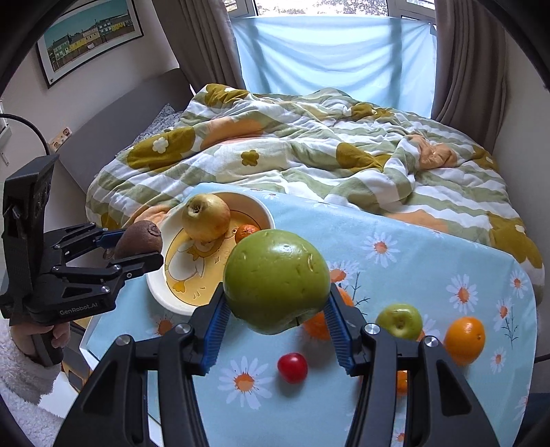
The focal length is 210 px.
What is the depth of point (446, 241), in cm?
24.3
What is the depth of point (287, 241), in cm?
9.4
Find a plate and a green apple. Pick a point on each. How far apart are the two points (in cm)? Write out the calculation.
Plate: pixel (191, 273), depth ~ 28.2 cm
Green apple: pixel (275, 275), depth ~ 8.3 cm
Gap across the image ~ 12.5 cm
Depth gap = 28.2 - 8.3 = 19.9 cm
Straight-line distance = sqrt(gap across the image**2 + depth gap**2) = sqrt(12.5**2 + 19.9**2) = 23.5 cm
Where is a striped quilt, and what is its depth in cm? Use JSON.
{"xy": [329, 146], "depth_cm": 63.8}
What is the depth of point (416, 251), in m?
0.247
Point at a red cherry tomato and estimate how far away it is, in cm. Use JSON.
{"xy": [291, 365], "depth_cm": 17.9}
